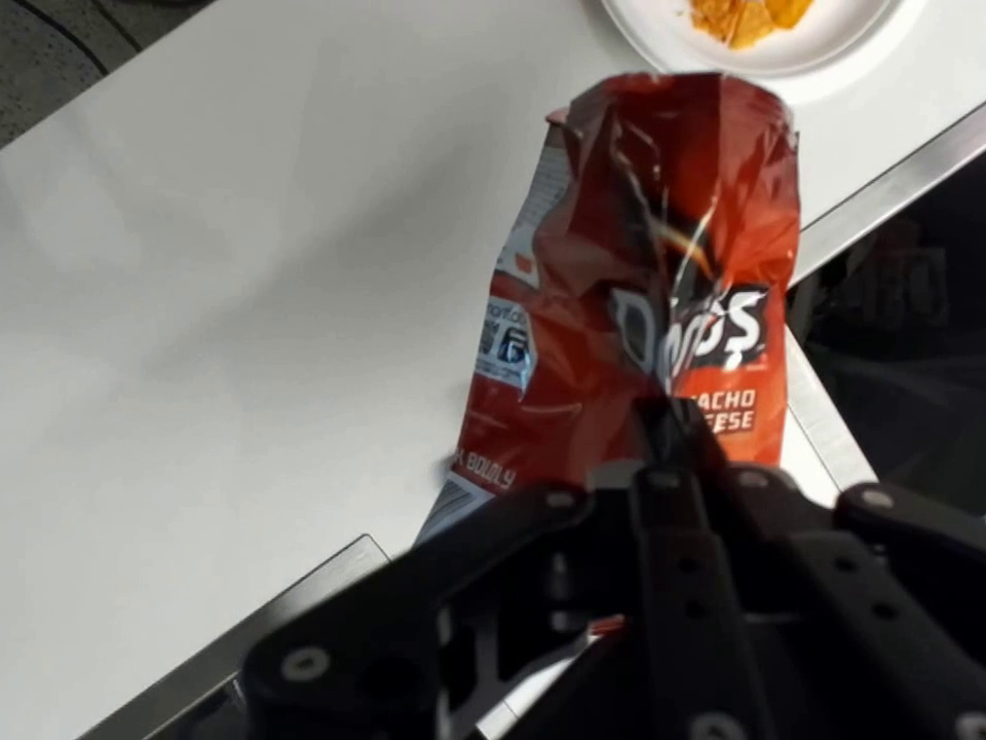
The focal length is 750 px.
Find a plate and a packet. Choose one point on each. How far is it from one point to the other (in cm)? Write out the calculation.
Plate: pixel (863, 41), depth ≈ 30.4 cm
Packet: pixel (570, 400), depth ≈ 17.3 cm
Offset across the image ≈ 18.8 cm
Depth offset = 30.4 − 17.3 = 13.1 cm
Total distance = √(offset across the image² + depth offset²) = √(18.8² + 13.1²) = 22.9 cm
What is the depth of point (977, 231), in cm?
35.5
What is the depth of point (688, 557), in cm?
9.8
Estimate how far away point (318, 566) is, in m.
0.32
